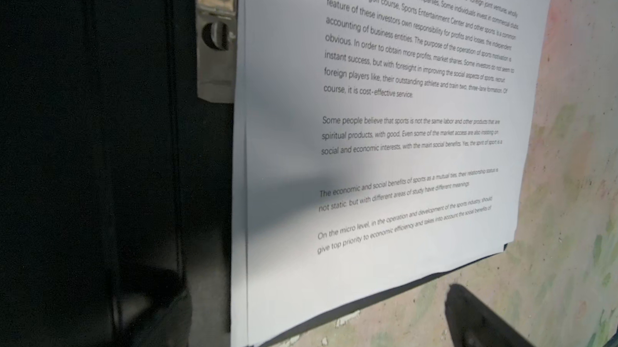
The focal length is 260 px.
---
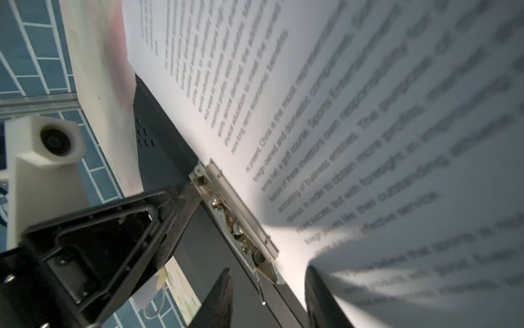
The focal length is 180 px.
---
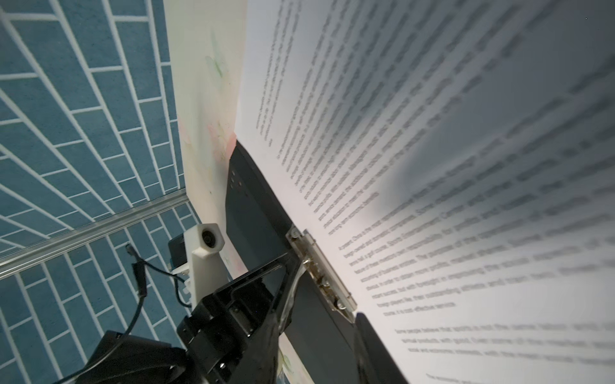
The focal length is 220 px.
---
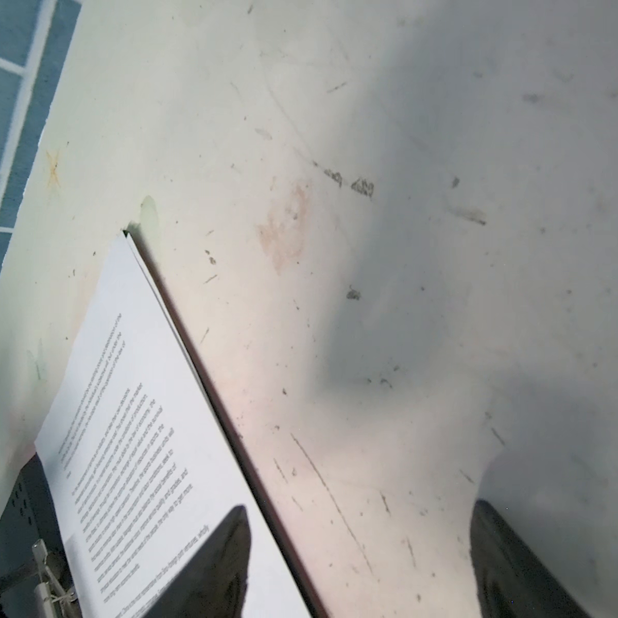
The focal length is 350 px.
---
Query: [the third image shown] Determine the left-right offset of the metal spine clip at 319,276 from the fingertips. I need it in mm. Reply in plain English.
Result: Around 9 mm right.
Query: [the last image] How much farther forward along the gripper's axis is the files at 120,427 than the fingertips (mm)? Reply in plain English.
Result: Approximately 96 mm.
